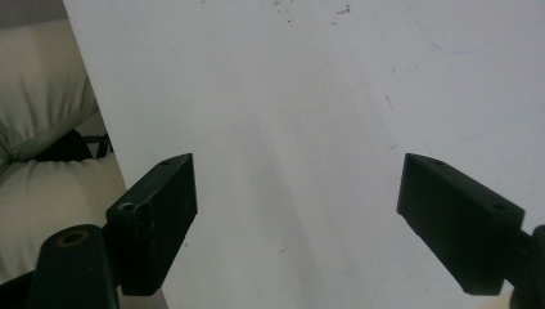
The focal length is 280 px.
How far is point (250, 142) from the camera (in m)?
0.239
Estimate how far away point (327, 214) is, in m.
0.230
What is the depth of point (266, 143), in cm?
23.9
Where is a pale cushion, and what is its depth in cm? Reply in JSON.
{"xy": [48, 102], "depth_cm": 41.3}
